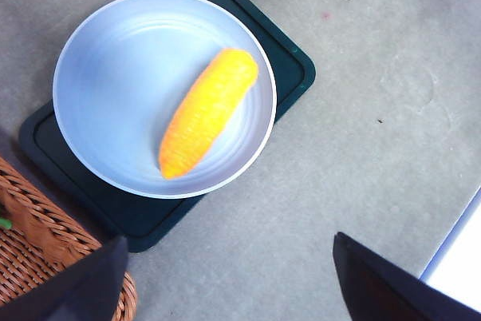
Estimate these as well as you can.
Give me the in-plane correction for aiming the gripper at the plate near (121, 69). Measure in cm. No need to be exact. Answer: Jog 11 cm left and 3 cm up.
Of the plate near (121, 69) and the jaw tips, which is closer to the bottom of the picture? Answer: The jaw tips are nearer the bottom of the picture than the plate near (121, 69).
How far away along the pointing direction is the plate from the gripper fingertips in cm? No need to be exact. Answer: 26 cm from the fingertips.
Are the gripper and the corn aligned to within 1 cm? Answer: No
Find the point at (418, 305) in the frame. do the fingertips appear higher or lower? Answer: The fingertips are higher in the frame.
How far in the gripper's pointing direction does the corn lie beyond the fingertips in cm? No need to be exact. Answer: Around 20 cm forward.
